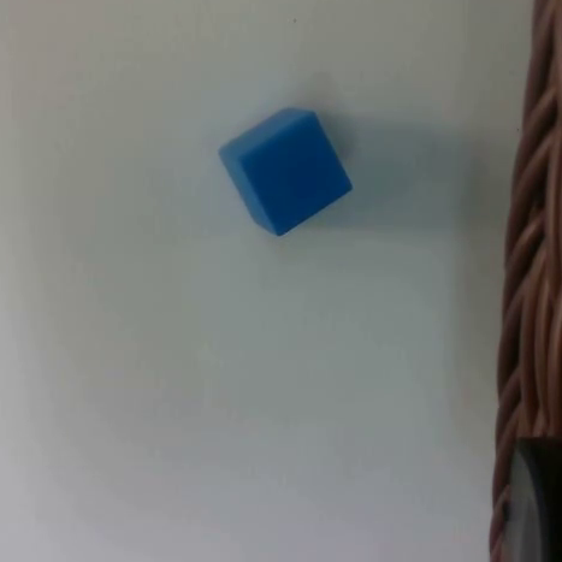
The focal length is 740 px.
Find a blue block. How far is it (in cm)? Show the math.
Pixel: (285, 170)
Edges: (261, 123), (311, 215)
Apparent span = √((311 − 261)² + (215 − 123)²) = 105 px
Physical span ≈ 3.6 cm
Distance = focal length × physical span / apparent span = 740 × 3.6 / 105 = 25.4 cm
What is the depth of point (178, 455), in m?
0.274
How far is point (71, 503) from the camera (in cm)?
26.5
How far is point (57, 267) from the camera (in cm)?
24.6
